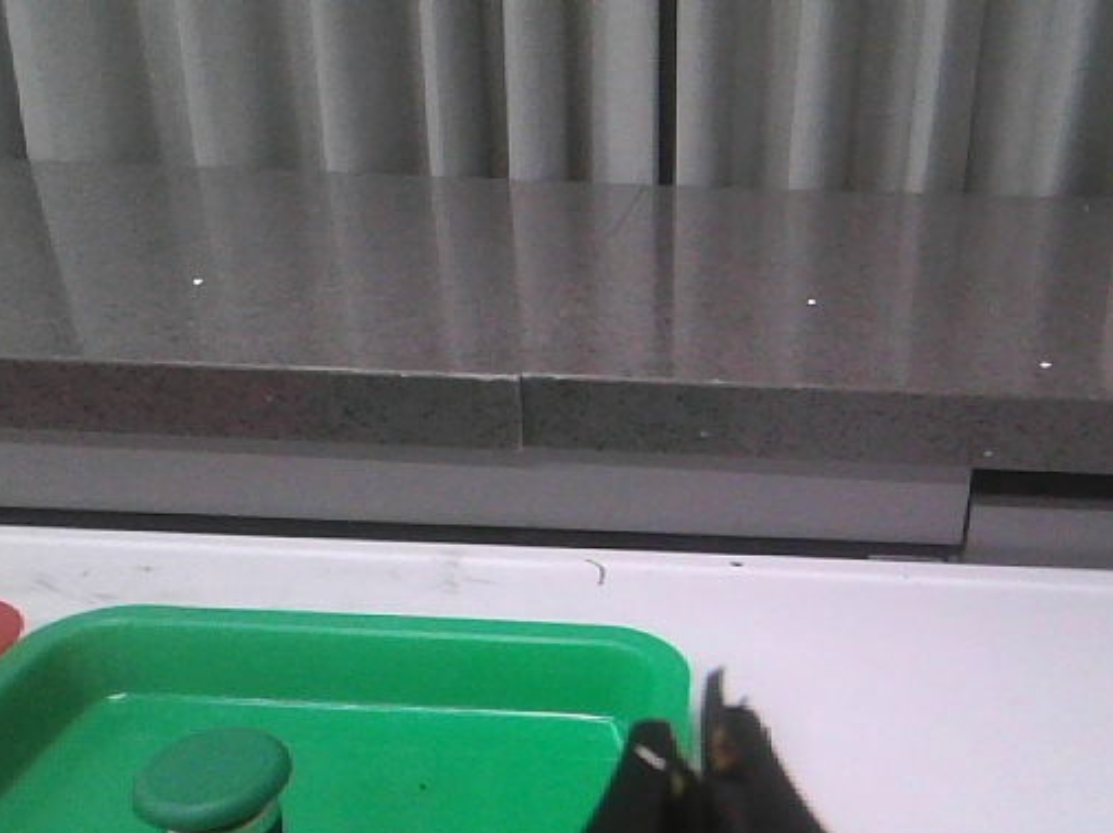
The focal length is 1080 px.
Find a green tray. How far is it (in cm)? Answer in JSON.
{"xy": [455, 743], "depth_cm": 41.4}
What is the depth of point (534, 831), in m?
0.37
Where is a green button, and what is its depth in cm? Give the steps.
Position in the image: (214, 776)
Edges: (137, 780), (285, 780)
Size in the image = 285 - 137 = 148 px
True size ≈ 3.7 cm
Distance from the camera = focal length × true size / size in the image = 1080 × 3.7 / 148 = 27.0 cm
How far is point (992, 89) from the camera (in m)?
1.07
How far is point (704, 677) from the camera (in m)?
0.46
